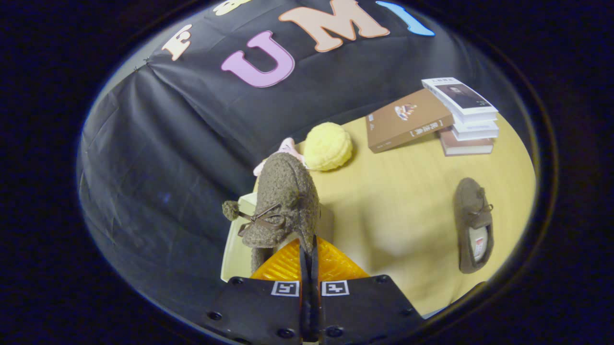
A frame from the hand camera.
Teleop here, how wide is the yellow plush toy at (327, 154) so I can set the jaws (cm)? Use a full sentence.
The yellow plush toy at (327, 154) is roughly 14.3 centimeters across.

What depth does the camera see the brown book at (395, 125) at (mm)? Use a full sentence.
Along the camera's viewing axis, the brown book at (395, 125) is 377 millimeters out.

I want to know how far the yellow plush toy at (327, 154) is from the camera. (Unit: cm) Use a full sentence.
The yellow plush toy at (327, 154) appears at a camera distance of 43.0 centimeters.

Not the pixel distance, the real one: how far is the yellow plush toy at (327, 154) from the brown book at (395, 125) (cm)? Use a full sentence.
The distance separating the yellow plush toy at (327, 154) and the brown book at (395, 125) is roughly 22.3 centimeters.

